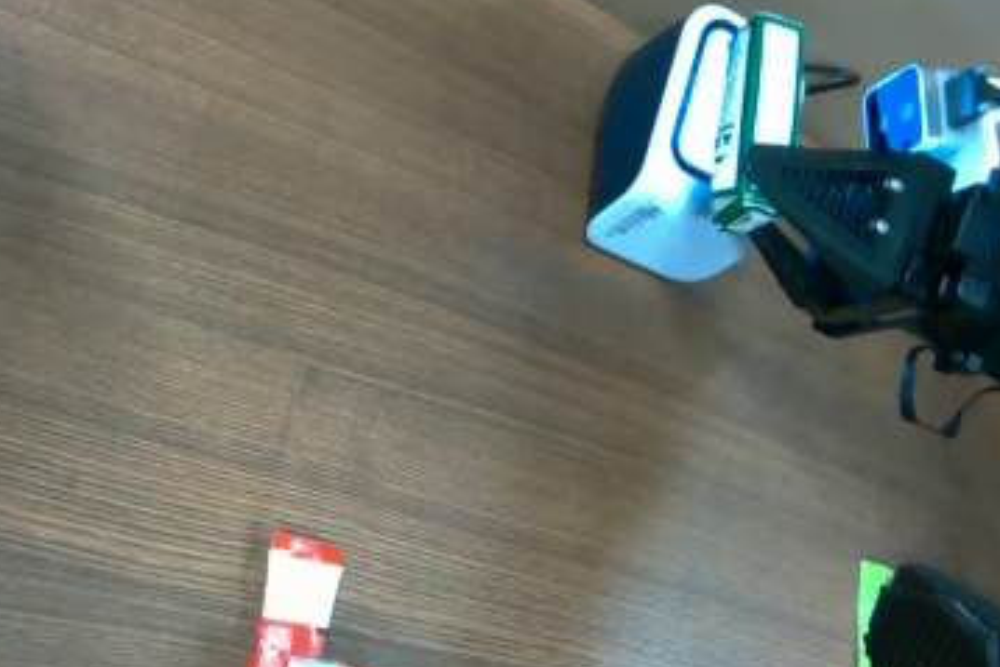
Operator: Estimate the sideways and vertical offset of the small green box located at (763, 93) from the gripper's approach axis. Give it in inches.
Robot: 6.6 inches right, 1.4 inches down
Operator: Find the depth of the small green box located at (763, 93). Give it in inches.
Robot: approx. 17.7 inches
